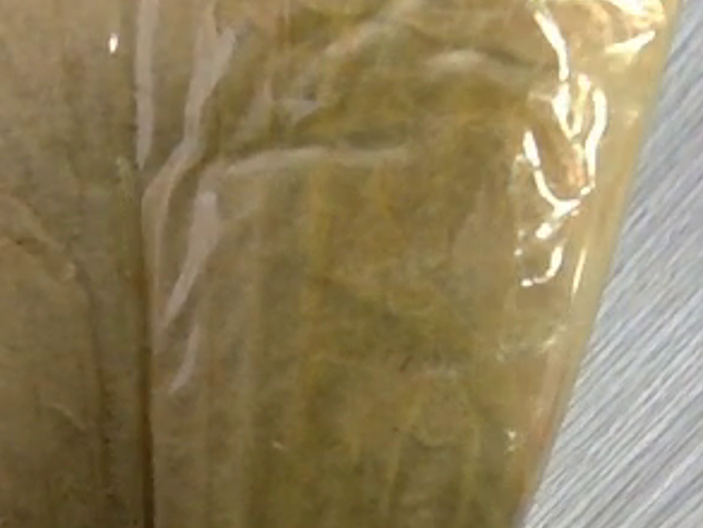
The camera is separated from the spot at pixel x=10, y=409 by 3 in.
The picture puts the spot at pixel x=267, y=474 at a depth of 3 in.
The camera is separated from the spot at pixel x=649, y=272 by 10 in.
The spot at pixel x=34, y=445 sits 3 in from the camera.
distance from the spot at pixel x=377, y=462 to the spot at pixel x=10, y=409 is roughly 1 in
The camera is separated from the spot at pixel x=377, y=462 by 3 in.
